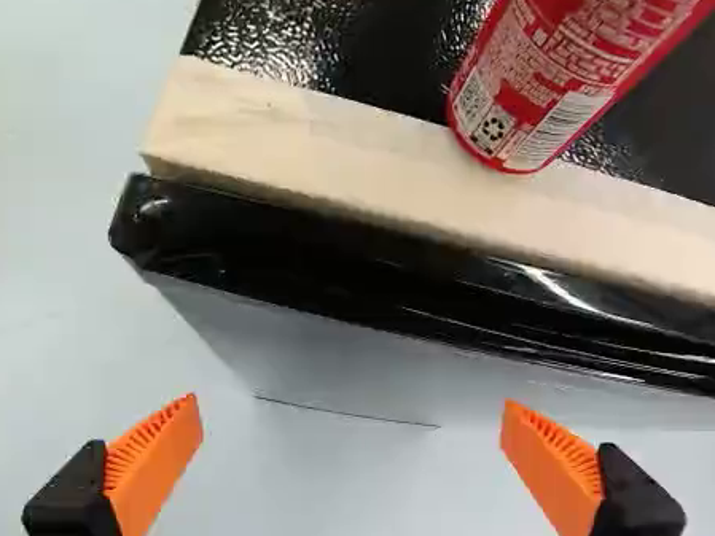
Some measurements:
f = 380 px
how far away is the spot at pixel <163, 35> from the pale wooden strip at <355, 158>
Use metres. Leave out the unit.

1.344

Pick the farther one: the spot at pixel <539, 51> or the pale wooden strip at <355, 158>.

pale wooden strip at <355, 158>

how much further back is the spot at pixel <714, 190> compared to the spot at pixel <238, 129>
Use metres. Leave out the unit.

0.037

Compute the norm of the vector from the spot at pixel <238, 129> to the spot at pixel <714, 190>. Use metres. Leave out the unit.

0.246

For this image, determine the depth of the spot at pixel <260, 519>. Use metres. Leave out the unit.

0.757

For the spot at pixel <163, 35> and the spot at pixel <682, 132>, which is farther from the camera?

spot at pixel <163, 35>

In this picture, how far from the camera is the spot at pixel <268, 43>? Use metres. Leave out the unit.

0.198

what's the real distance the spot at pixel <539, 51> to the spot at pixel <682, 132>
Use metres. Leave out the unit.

0.149

